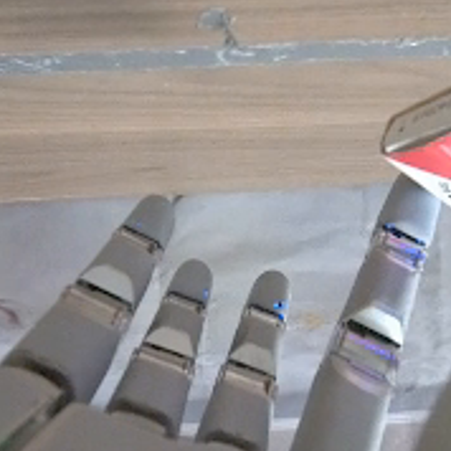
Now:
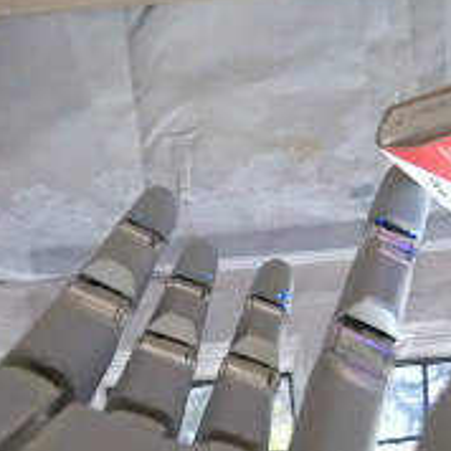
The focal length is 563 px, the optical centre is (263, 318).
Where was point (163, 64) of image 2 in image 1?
[188, 243]
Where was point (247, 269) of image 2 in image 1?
hidden
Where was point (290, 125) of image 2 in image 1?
[299, 301]
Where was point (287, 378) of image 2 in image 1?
out of view
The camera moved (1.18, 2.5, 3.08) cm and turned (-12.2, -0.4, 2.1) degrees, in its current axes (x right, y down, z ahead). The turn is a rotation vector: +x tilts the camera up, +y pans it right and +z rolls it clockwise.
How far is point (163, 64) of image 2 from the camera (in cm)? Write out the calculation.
In image 1: (188, 243)
Lens distortion: small, but non-square pixels can throw off triangulation
Estimated depth ≈ 46.3 cm
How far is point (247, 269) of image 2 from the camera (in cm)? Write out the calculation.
In image 1: hidden, so can't triangulate
Estimated depth ≈ 48.8 cm
